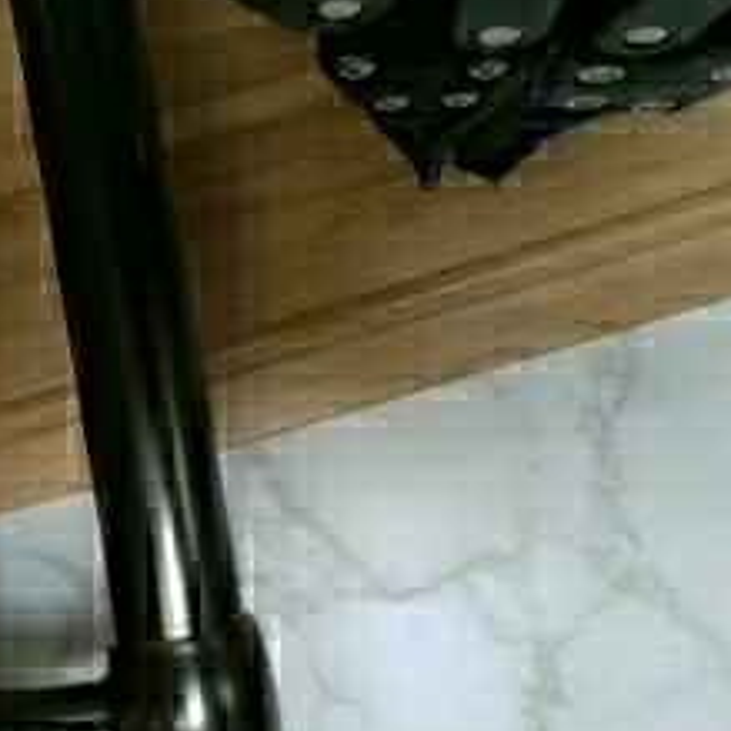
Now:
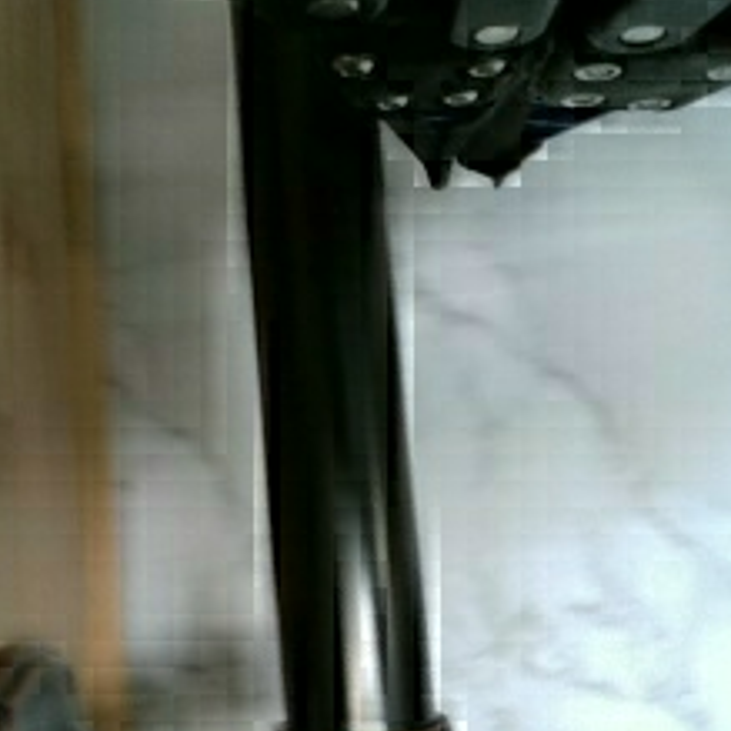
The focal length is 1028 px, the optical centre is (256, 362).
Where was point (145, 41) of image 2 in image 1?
out of view
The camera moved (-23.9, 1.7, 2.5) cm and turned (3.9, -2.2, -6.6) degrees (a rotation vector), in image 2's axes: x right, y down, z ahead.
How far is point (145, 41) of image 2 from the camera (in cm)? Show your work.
Match in image 1: out of view, so can't triangulate
Estimated depth: about 24.4 cm
